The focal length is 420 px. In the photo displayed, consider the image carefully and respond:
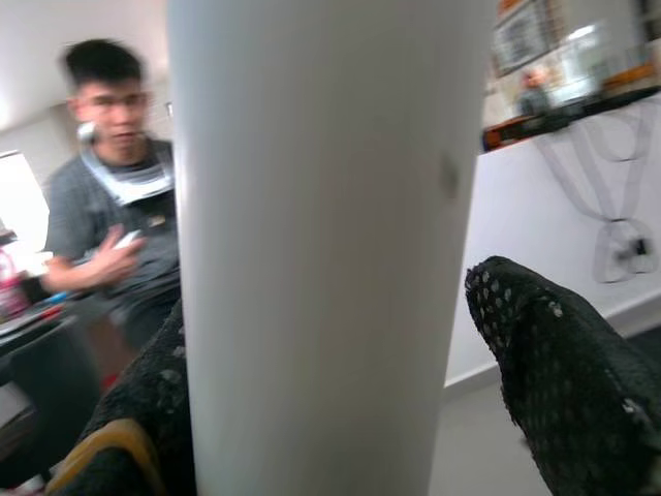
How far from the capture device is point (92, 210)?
1.076 meters

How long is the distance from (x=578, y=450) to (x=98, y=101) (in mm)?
1141

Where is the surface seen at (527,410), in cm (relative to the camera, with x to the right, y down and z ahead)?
(3.4, 2.9, 7.2)

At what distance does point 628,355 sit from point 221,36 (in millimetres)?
73

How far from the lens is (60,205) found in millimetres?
1056

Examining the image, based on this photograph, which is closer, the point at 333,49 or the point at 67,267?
the point at 333,49

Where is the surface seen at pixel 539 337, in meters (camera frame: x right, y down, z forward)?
(0.036, 0.016, 0.073)

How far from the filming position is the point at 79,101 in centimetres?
97.9

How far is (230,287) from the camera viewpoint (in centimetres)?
5.8

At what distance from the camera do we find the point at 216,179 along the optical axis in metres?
0.056

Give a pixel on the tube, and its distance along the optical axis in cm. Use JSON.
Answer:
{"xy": [321, 259], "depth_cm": 5.4}

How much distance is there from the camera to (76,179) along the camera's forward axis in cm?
106.7

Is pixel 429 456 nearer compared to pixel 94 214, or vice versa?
pixel 429 456

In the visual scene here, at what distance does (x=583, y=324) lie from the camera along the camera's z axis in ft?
0.222

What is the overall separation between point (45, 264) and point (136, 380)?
122.3cm

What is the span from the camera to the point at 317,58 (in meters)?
0.049

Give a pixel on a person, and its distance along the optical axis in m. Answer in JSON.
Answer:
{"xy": [115, 207], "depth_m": 1.105}

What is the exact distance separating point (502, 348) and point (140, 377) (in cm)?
6.5
